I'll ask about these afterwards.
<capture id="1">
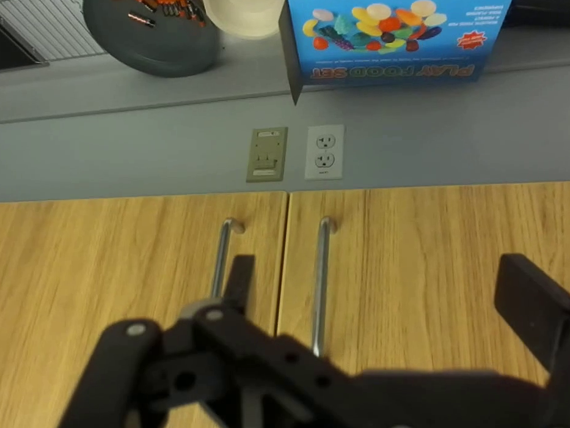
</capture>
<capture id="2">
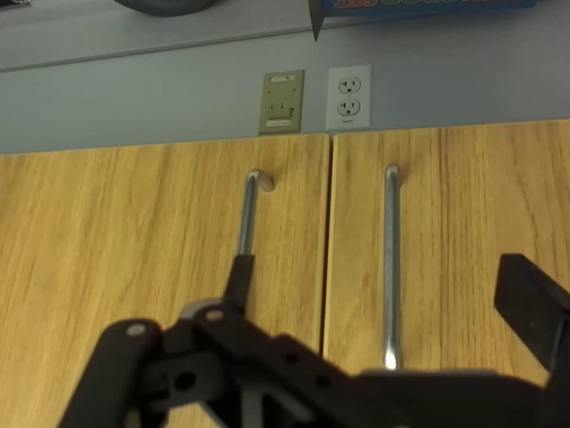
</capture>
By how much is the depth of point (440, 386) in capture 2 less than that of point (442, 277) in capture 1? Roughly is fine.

22 centimetres

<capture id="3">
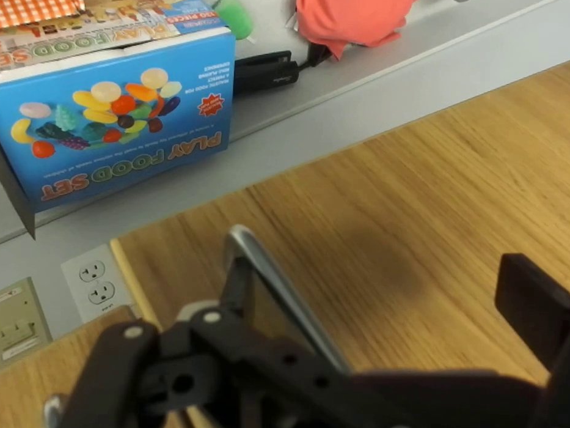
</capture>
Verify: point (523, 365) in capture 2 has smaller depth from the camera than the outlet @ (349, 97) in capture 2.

yep

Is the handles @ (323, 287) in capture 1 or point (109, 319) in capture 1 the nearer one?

the handles @ (323, 287) in capture 1

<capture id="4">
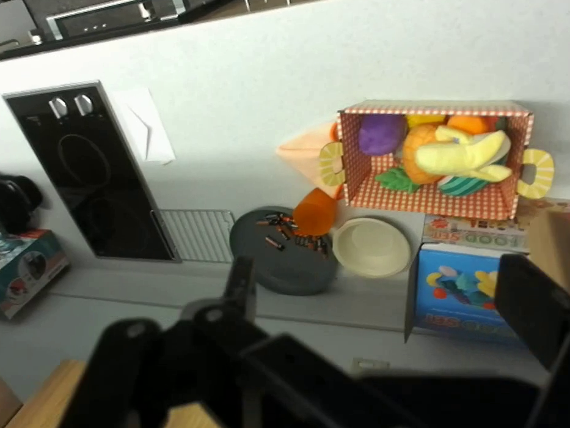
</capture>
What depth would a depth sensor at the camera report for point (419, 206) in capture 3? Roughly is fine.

22 centimetres

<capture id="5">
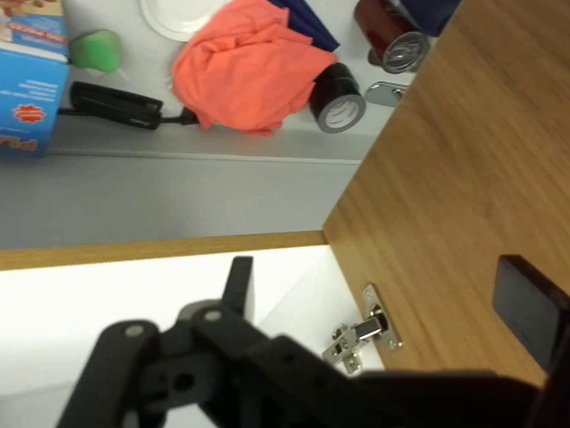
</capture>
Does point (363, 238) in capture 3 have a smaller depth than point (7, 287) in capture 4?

yep

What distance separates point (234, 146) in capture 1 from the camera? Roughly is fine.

86 centimetres

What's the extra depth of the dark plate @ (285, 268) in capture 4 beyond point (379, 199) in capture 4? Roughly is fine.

28 centimetres

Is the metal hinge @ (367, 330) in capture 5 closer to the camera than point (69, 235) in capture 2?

nope

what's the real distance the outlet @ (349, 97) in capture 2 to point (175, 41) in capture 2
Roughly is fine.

36 centimetres

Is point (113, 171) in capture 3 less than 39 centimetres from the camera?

nope

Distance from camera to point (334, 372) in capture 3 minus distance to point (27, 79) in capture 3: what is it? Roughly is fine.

-35 centimetres

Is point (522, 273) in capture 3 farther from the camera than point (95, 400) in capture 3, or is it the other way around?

point (522, 273) in capture 3

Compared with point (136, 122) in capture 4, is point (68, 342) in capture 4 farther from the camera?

yep

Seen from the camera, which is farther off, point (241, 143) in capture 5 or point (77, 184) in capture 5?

point (241, 143) in capture 5

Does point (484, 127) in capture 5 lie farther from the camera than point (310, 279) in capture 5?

nope

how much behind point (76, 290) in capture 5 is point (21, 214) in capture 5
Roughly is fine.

33 centimetres

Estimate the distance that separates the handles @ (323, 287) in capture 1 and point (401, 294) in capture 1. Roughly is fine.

6 centimetres

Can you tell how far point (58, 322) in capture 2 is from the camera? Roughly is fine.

30 centimetres

